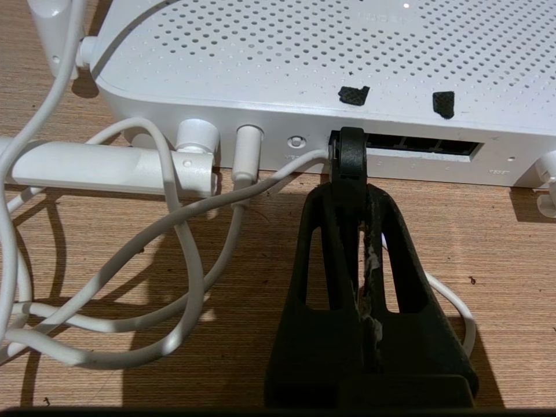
Which has the larger distance to the camera, the router at 373,63 or the spot at 38,40?
=> the spot at 38,40
Give me the range from the camera to the spot at 167,364.
=> 11 centimeters
The spot at 263,357: less than 5.5 centimeters from camera? Reply YES or NO.
=> NO
Judging from the image, how far is the router at 373,63 from the spot at 135,206?
=> 10 centimeters
